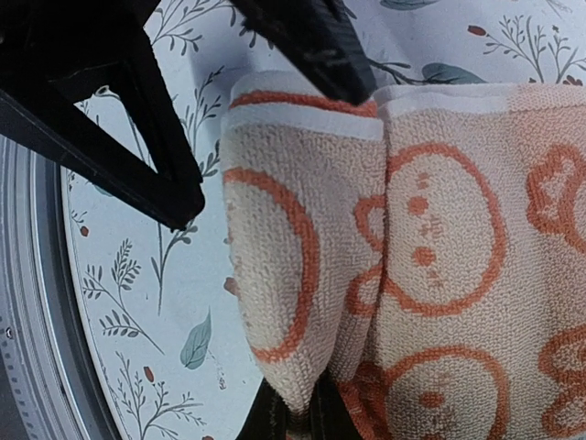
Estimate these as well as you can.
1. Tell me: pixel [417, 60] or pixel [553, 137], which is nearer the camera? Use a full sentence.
Looking at pixel [417, 60] and pixel [553, 137], what sits nearer the lens is pixel [553, 137].
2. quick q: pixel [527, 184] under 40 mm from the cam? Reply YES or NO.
NO
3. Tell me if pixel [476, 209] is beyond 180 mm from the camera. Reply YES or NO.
NO
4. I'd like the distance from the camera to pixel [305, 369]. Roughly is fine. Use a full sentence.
The distance between the lens and pixel [305, 369] is 71 mm.
